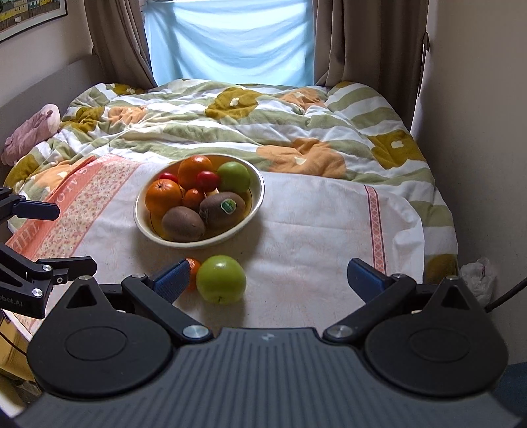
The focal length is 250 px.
Prompt: Does the red tomato located at (x=207, y=180) have a width larger than 20 millimetres? Write 1 for yes and 0 for no.
Response: 1

Prompt: The blue sheet located at (x=226, y=40) and the red tomato located at (x=207, y=180): which of them is farther from the lens?
Response: blue sheet

Prompt: How far away from the viewer does the green apple located at (x=220, y=278) sit (mm)? Number only.
Response: 236

